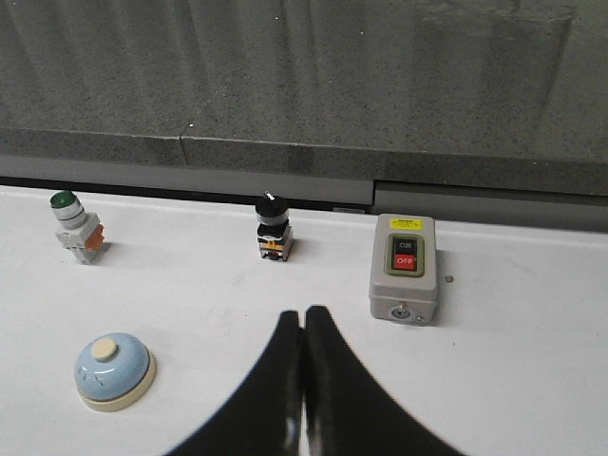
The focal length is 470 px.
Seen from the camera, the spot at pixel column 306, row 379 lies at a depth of 9 cm.
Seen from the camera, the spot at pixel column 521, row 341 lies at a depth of 41 cm.
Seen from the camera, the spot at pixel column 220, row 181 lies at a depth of 58 cm.
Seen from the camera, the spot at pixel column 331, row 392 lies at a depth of 8 cm.
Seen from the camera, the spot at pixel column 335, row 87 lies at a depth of 62 cm.
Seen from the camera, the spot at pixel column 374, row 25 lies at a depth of 80 cm.
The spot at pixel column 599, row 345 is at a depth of 40 cm.
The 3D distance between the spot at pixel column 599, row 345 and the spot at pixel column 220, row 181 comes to 42 cm.
